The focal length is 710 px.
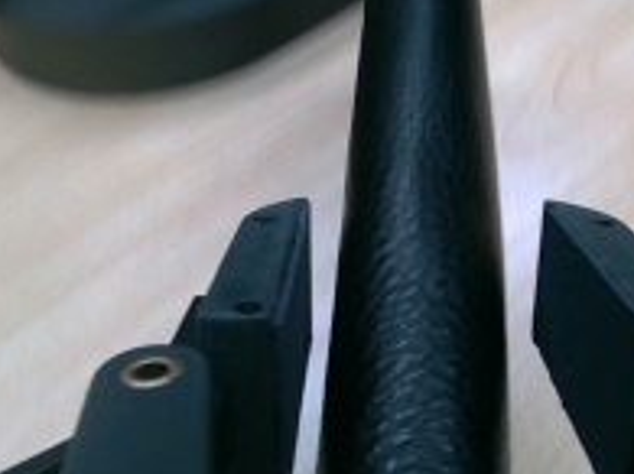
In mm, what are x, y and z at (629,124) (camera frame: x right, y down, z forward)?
(105, -38, 229)

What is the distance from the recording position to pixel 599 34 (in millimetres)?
261

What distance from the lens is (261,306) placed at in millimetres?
78

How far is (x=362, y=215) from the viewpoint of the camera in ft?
0.324

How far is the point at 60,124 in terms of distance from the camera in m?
0.253

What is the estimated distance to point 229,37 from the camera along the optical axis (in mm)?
249

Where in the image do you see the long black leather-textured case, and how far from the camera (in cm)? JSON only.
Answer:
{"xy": [421, 232], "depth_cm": 9.3}

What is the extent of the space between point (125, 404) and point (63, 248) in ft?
0.534

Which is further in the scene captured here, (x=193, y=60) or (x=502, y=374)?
(x=193, y=60)

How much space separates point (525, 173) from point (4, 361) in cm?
16.1

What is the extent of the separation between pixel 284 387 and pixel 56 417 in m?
0.123

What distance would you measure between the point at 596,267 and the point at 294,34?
0.205m

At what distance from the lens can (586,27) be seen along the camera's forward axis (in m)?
0.264

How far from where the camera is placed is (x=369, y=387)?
8.1 cm

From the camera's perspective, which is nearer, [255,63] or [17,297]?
[17,297]

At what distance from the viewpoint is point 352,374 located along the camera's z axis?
0.274ft

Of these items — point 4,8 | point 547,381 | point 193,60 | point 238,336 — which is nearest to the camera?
point 238,336

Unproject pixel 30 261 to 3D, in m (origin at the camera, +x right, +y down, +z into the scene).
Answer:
(-0.085, 0.007, 0.215)
